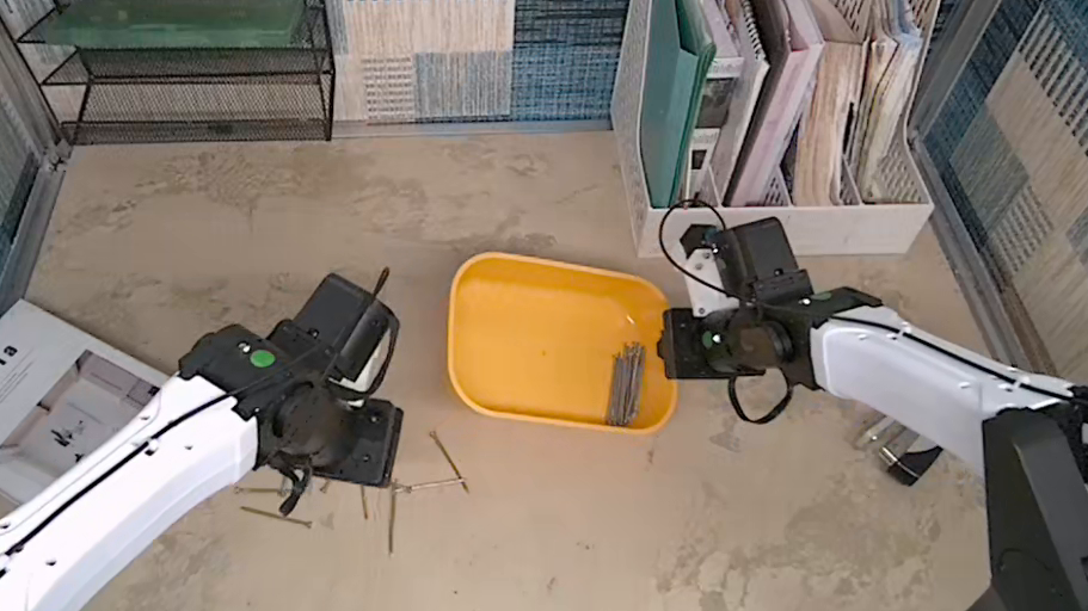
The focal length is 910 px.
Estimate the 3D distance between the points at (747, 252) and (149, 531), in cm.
51.1
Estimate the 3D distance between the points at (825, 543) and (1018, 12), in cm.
65.1
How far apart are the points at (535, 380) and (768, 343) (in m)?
0.310
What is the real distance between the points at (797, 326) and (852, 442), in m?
0.339
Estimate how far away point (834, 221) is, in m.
1.039
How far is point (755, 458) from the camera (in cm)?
93.4
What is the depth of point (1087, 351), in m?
0.955
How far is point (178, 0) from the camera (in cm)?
109.4
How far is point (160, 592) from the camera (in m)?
0.854
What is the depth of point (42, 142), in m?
1.227
